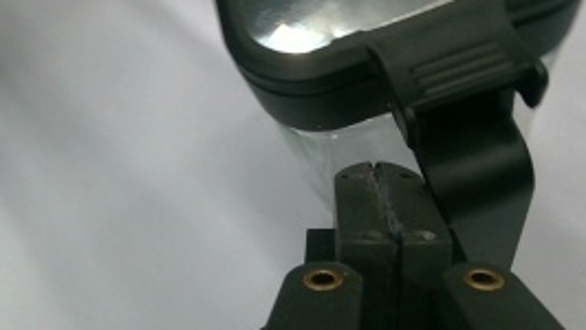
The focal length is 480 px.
Operator: Which lies at a shorter distance from the camera: pixel <133, 42> or pixel <228, 190>? Tell me briefly.
Robot: For pixel <133, 42> versus pixel <228, 190>, closer to the camera is pixel <228, 190>.
Operator: How far away from the viewer does pixel <366, 258> sit? Tell me briefly.
Robot: The range from the camera to pixel <366, 258> is 3.0 inches.
Operator: Estimate depth: pixel <556, 124>. Tell me briefly.
Robot: The distance from the camera to pixel <556, 124> is 6.1 inches.
Operator: How much depth separates pixel <349, 254> from pixel <256, 236>? Tell me briefly.
Robot: The distance from the camera to pixel <256, 236> exceeds that to pixel <349, 254> by 3.6 inches.
Operator: Estimate how far from the lens pixel <150, 181> is. Tell me briefly.
Robot: Pixel <150, 181> lies at roughly 7.6 inches from the camera.
